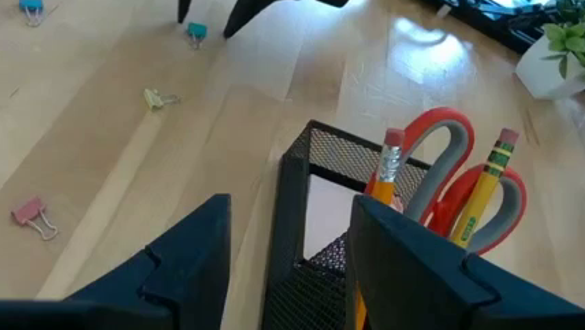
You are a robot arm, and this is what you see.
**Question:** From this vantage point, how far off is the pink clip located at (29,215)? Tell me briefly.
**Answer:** Looking through the camera, the pink clip located at (29,215) is about 23.2 cm away.

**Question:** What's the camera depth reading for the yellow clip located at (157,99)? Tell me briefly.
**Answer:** The depth of the yellow clip located at (157,99) is 31.3 cm.

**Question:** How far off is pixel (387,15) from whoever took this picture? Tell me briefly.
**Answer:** The z-distance from the camera to pixel (387,15) is 53.6 cm.

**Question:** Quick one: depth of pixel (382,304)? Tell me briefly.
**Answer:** Seen from the camera, pixel (382,304) lies at a depth of 9.0 cm.

